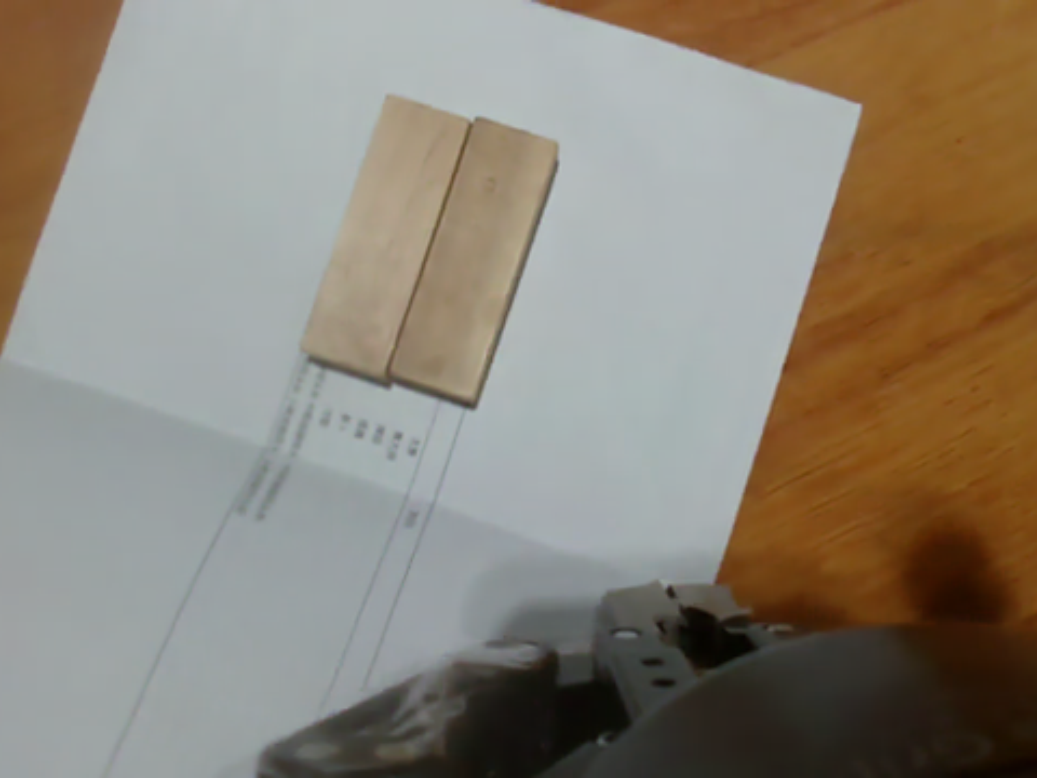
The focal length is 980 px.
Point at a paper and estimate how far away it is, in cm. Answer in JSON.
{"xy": [195, 530], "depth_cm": 27.4}
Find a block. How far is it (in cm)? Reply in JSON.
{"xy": [422, 132], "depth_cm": 26.7}
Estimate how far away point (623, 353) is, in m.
0.276
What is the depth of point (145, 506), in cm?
27.5
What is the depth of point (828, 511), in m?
0.273
